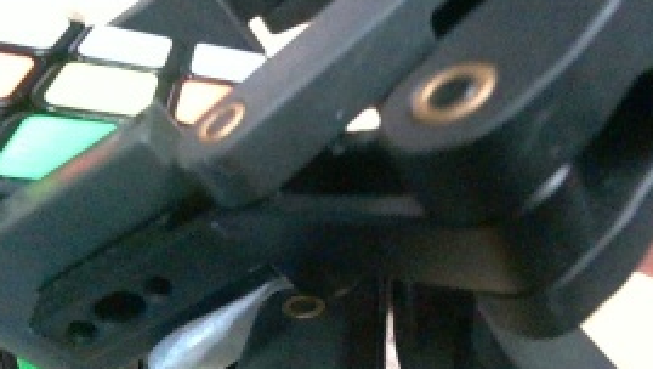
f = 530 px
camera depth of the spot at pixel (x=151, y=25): 9.1 cm.
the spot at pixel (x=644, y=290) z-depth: 21.5 cm.
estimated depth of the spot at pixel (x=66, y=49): 7.6 cm.
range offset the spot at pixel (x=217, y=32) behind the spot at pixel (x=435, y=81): 5.7 cm.
